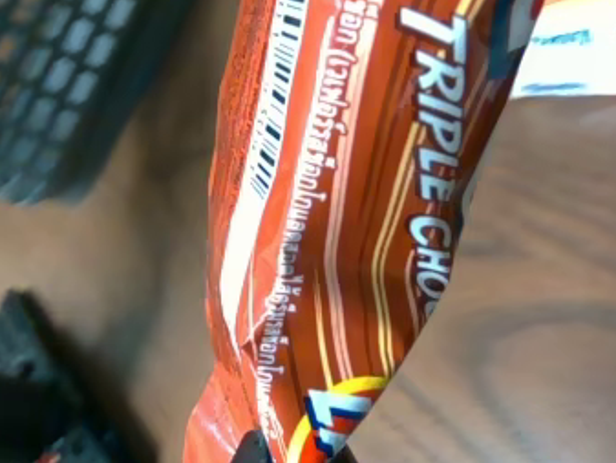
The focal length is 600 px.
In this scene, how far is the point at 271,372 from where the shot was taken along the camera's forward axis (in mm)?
77

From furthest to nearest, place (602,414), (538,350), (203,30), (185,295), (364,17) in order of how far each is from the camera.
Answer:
(203,30)
(185,295)
(538,350)
(602,414)
(364,17)

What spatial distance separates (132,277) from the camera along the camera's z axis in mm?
434

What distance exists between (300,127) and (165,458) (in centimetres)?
30.6

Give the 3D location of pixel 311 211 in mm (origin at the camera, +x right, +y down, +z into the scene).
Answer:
(0, -3, 78)

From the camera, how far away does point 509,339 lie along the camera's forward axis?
0.745 feet

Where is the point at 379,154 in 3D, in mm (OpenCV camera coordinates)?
(9, -10, 77)

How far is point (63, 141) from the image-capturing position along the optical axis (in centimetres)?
50.3

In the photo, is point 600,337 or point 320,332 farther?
point 600,337

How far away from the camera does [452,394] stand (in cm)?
23.4

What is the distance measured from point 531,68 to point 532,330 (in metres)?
0.101

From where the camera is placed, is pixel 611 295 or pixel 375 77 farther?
pixel 611 295

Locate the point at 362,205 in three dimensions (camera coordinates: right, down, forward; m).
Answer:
(0.007, -0.003, 0.078)

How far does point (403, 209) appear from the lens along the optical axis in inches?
3.06

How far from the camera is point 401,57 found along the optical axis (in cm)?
7.5

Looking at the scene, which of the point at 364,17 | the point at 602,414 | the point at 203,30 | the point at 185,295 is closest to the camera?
the point at 364,17

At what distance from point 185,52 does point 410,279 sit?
0.464 metres

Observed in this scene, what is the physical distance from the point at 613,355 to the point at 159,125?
38.6 cm

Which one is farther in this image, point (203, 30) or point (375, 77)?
point (203, 30)

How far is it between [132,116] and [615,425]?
0.455m

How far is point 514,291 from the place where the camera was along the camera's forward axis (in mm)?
233

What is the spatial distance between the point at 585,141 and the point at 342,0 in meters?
0.189

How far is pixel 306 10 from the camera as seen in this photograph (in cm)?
7.9
